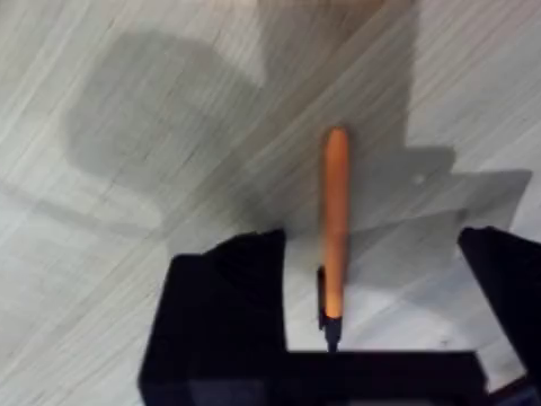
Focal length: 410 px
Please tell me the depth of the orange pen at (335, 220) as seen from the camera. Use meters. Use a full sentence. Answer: The camera is separated from the orange pen at (335, 220) by 0.193 meters.
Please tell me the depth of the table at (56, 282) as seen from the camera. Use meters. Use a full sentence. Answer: The camera is separated from the table at (56, 282) by 0.208 meters.
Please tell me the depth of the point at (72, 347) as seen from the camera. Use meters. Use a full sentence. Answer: The camera is separated from the point at (72, 347) by 0.237 meters.
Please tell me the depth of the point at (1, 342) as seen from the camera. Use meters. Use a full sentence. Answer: The camera is separated from the point at (1, 342) by 0.228 meters.
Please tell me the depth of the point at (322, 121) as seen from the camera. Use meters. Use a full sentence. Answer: The camera is separated from the point at (322, 121) by 0.172 meters.
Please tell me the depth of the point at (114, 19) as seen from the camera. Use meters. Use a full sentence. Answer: The camera is separated from the point at (114, 19) by 0.143 meters.
